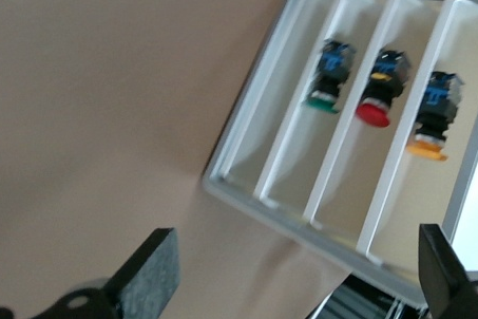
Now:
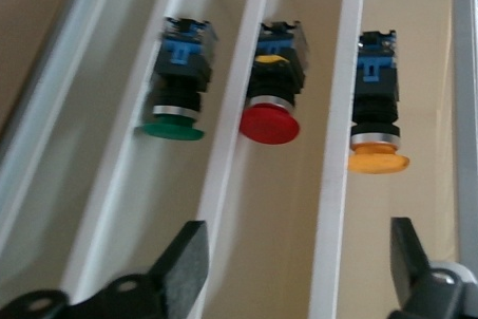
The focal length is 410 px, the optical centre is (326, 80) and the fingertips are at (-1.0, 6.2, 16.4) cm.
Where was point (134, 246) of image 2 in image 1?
[296, 164]
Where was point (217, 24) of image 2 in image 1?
[358, 42]
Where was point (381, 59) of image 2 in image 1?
[442, 91]
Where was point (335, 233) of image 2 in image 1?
[386, 188]
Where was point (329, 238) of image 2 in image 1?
[383, 190]
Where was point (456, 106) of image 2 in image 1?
[472, 132]
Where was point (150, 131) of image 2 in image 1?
[310, 104]
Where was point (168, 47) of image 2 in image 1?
[324, 58]
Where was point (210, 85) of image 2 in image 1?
[347, 81]
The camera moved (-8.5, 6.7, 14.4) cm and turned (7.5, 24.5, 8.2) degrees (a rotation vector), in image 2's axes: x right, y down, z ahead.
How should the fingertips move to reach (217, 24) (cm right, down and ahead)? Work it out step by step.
In image 1: (358, 42)
Lens distortion: small
Without the rotation = (358, 42) rotated by (-7.5, -24.5, -8.2) degrees = (175, 105)
Disparity in y = 105 − 24 = 81 px
Pixels from centre = 105 − 80 = 25 px
Depth = (focal length × move down − pixels from centre × move ahead) / disparity = (410 × 6.7 − 25 × 14.4) / 81 = (2747 − 360) / 81 = 2387 / 81 = 29.5 cm
Right of the camera = (x − centre x) × depth / focal length = (217 − 326) × 29.5 / 410 = -7.8 cm
Down from the camera = (y − centre y) × depth / focal length = (24 − 80) × 29.5 / 410 = -4.0 cm
Offset = (right, down, depth) − fingertips = (-7.8, -4.0, 29.5) − (-1.0, 6.2, 16.4) = (-6.8, -10.2, 13.1) cm
Between the fingers? no
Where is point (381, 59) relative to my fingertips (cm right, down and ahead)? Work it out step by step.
In image 1: (442, 91)
Lens distortion: small
Without the rotation = (442, 91) rotated by (-7.5, -24.5, -8.2) degrees = (268, 141)
Disparity in x = 268 − 381 = -113 px
Pixels from centre = 268 − 326 = -58 px
Depth = (focal length × move right − pixels from centre × move ahead) / disparity = (410 × (-8.5) − (-58) × 14.4) / (-113) = (-3485 − (-835.2)) / (-113) = -2649.8 / (-113) = 23.4 cm
Right of the camera = (x − centre x) × depth / focal length = (381 − 326) × 23.4 / 410 = 3.1 cm
Down from the camera = (y − centre y) × depth / focal length = (59 − 80) × 23.4 / 410 = -1.2 cm
Offset = (right, down, depth) − fingertips = (3.1, -1.2, 23.4) − (-1.0, 6.2, 16.4) = (4.1, -7.4, 7.0) cm
Between the fingers? no
